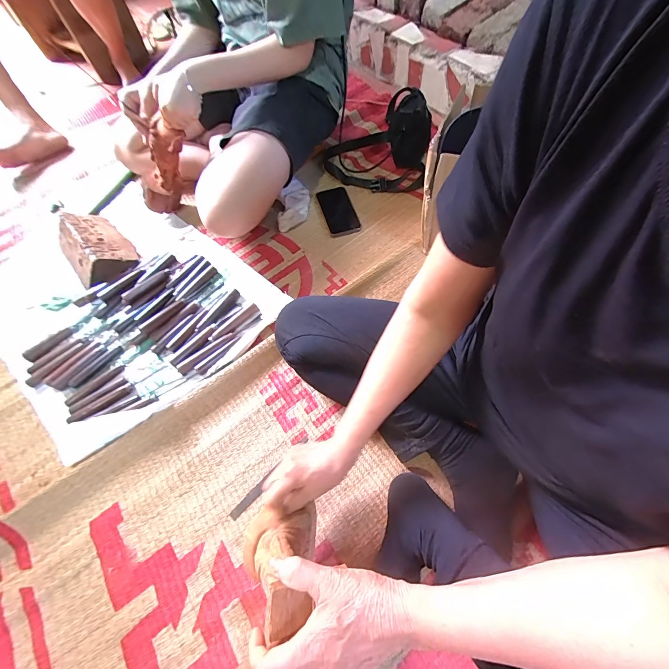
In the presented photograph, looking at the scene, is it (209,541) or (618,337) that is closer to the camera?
(618,337)

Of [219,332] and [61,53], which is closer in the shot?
[219,332]

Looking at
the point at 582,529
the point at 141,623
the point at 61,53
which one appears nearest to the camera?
the point at 582,529

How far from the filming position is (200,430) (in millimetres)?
560

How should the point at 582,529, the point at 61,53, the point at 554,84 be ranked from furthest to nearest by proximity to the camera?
the point at 61,53 → the point at 582,529 → the point at 554,84

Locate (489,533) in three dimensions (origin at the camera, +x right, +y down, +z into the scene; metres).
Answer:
(0.216, 0.278, 0.447)

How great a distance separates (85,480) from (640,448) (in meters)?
0.69

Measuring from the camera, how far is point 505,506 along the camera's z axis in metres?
0.45

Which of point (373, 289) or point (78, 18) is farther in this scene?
point (78, 18)

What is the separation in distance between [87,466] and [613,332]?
0.68 m

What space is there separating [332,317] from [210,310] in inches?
12.08

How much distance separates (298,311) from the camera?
20.15 inches

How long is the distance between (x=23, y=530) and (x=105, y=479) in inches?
4.83

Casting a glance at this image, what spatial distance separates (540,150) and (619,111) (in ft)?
0.11

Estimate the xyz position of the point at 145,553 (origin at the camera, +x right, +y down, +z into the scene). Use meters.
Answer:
(-0.281, 0.326, 0.479)

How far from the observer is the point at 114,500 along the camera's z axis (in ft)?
1.69

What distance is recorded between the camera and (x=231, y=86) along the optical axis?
633 mm

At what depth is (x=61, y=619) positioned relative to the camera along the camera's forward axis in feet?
1.47

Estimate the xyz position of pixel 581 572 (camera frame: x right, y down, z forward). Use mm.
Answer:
(192, 185, 250)

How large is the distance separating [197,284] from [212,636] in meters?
0.59

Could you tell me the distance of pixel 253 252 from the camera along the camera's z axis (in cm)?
74.2

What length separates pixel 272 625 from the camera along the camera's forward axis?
0.28m

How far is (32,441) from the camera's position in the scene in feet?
1.85
